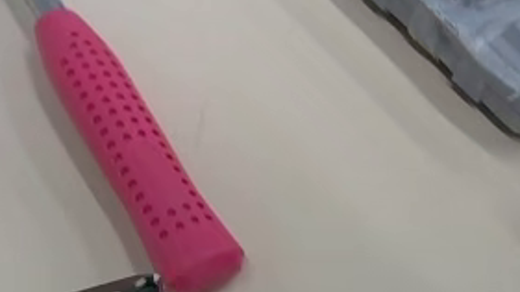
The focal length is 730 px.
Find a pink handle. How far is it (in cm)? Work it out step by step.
Position in the image: (195, 252)
Endpoints: (103, 168), (160, 131)
Span in the image = √((160 - 103)² + (168 - 131)²) = 68 px
Real span ≈ 1.9 cm
Depth = focal length × real span / span in the image = 730 × 1.9 / 68 = 20.4 cm
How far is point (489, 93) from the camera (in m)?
0.259
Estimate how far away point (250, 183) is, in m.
0.223
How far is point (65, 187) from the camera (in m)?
0.205
